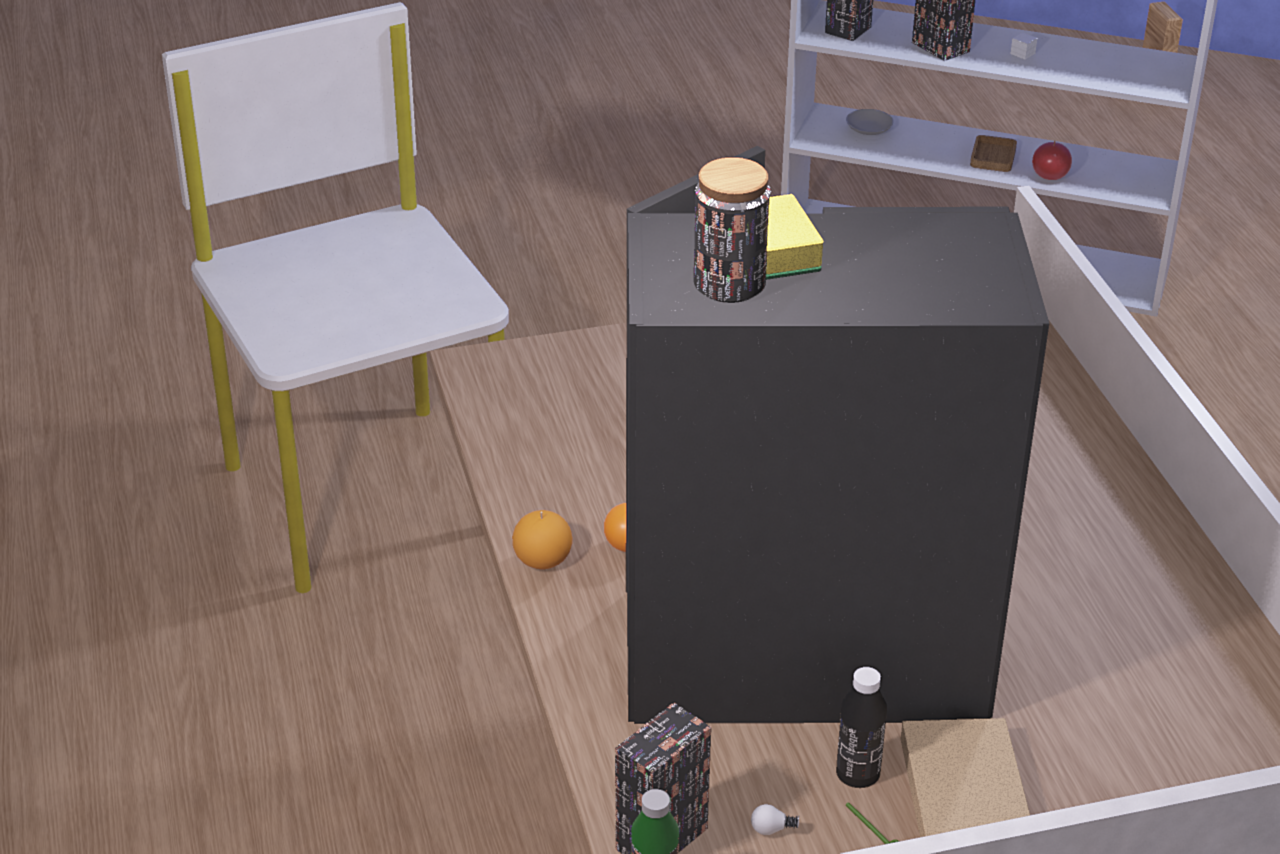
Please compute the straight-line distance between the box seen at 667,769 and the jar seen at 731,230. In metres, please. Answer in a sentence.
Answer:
As the crow flies, the box seen at 667,769 to the jar seen at 731,230 is 0.60 meters.
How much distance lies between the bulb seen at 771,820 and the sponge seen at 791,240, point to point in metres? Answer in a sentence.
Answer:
Taking depth into account, the bulb seen at 771,820 and the sponge seen at 791,240 are 0.67 meters apart.
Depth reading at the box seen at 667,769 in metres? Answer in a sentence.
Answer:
Looking through the camera, the box seen at 667,769 is about 2.39 meters away.
